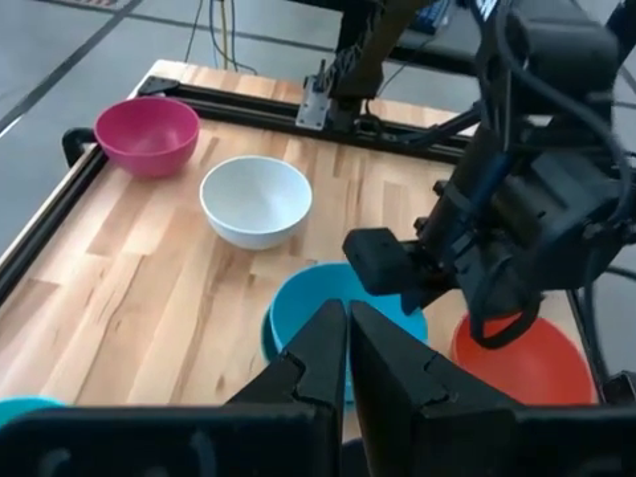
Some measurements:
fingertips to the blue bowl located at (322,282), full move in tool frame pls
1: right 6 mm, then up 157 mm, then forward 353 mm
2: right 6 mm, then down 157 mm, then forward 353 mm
2
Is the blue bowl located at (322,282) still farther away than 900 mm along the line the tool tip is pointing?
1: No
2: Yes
1
